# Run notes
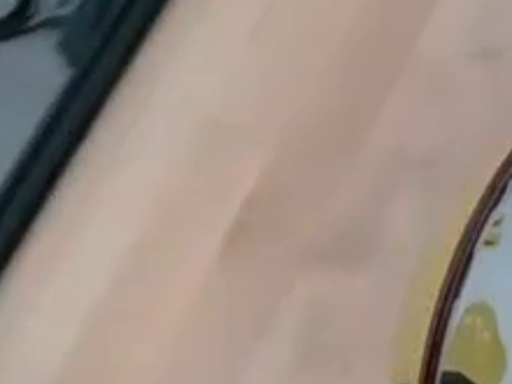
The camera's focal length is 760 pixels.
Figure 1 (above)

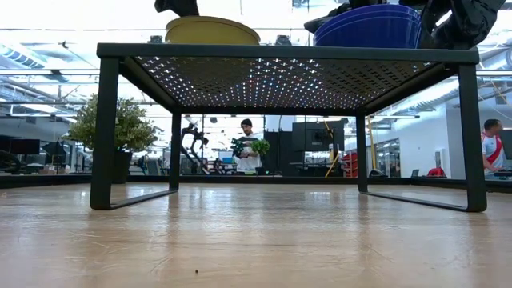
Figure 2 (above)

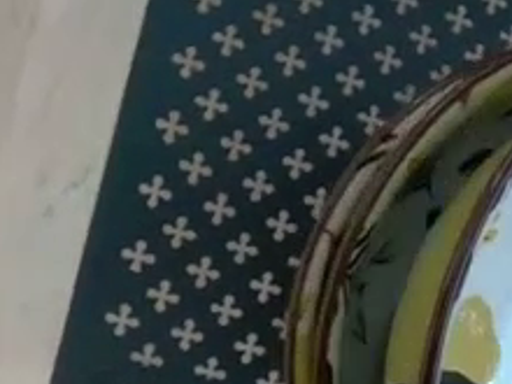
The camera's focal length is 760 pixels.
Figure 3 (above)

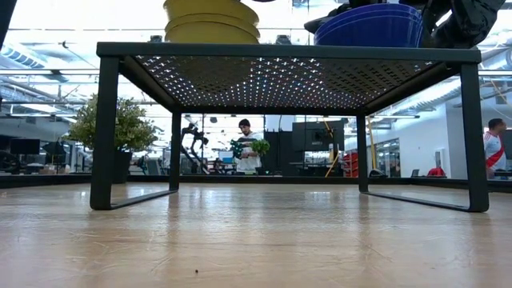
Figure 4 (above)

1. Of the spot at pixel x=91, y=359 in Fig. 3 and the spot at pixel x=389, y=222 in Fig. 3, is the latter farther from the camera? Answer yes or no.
No.
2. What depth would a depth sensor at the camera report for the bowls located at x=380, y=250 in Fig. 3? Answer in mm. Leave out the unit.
115
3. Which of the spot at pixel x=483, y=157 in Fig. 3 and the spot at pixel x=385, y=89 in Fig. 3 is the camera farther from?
spot at pixel x=385, y=89 in Fig. 3
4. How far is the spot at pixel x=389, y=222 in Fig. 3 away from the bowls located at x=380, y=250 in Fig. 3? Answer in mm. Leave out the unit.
5
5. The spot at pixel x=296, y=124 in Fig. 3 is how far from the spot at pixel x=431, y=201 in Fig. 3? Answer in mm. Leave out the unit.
85
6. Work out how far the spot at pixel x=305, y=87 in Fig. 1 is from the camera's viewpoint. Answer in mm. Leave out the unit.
463
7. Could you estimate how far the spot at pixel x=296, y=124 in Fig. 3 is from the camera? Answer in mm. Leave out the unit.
195
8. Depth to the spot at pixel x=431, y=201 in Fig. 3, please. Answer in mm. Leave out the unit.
113
